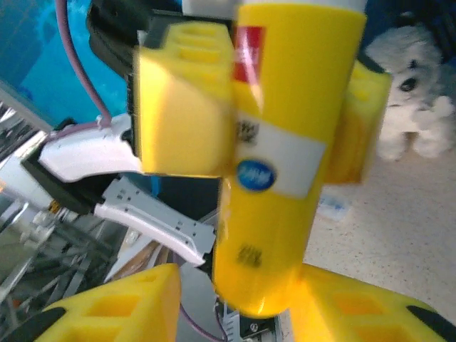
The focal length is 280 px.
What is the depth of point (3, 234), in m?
2.905
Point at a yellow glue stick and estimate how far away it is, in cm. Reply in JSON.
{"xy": [296, 46], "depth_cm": 4.7}
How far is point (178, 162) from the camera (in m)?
0.065
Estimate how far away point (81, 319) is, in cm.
6.0
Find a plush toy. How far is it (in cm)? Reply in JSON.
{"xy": [406, 50], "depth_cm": 38.4}
